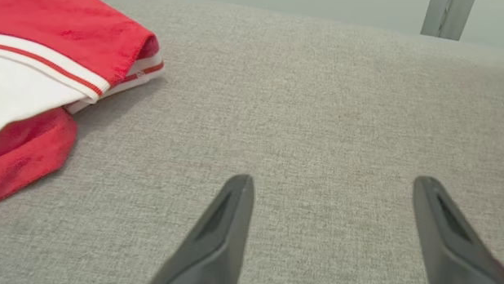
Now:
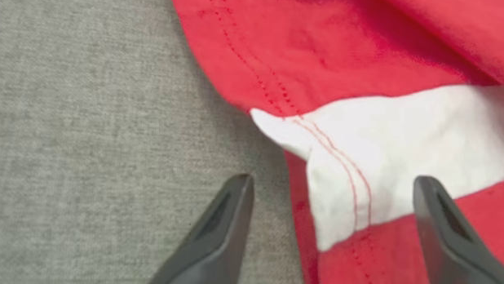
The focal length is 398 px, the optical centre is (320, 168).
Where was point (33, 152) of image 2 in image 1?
[341, 226]
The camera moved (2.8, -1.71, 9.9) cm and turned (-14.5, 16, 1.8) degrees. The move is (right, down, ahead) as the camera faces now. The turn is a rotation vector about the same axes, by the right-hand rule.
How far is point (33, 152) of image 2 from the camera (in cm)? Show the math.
Match in image 1: (341, 226)
Lens distortion: too large to triangulate
Depth: about 10.1 cm
